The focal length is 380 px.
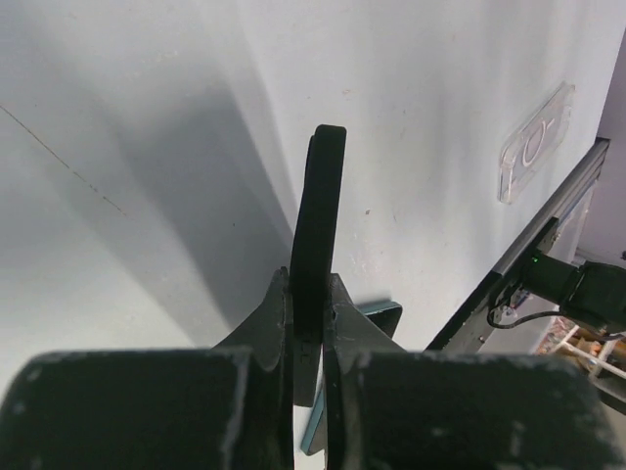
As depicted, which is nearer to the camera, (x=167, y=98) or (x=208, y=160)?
(x=167, y=98)

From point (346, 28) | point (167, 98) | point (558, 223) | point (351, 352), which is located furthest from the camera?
point (558, 223)

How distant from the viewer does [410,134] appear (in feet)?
0.878

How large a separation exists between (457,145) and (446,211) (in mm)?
61

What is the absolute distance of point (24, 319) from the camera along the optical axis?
14.3 cm

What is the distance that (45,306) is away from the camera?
14.7 centimetres

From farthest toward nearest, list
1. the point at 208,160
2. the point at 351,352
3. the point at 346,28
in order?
the point at 346,28, the point at 208,160, the point at 351,352

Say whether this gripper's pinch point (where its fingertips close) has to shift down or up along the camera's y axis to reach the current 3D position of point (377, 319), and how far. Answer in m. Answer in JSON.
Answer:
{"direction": "down", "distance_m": 0.050}

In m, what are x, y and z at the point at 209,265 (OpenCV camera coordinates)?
(-0.054, 0.014, 0.193)

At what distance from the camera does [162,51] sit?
0.466ft

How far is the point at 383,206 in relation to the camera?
0.914 feet

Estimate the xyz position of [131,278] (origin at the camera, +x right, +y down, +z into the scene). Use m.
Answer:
(-0.081, 0.018, 0.166)

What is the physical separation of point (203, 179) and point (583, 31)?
0.464 m

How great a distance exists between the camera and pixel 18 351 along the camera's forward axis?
0.146m

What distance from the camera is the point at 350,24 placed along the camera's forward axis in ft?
0.646

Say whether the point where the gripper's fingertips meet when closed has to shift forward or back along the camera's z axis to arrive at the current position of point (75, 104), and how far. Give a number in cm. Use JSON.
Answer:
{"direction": "back", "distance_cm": 2.0}

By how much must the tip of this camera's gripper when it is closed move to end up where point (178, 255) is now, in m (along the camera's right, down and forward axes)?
(-0.062, -0.010, 0.029)

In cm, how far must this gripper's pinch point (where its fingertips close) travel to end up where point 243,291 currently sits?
7.6

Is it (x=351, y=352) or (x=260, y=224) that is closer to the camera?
(x=351, y=352)

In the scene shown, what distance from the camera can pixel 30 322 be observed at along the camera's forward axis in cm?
14.5

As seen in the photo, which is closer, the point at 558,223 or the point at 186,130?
the point at 186,130

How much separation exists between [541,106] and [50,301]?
0.470 metres

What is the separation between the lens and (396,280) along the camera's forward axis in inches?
13.17

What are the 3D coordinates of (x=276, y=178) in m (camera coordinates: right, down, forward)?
(-0.021, -0.031, 0.201)

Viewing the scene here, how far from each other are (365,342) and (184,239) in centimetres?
12.0

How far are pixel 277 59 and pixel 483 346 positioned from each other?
0.581 metres

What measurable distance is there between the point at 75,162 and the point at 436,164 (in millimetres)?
253
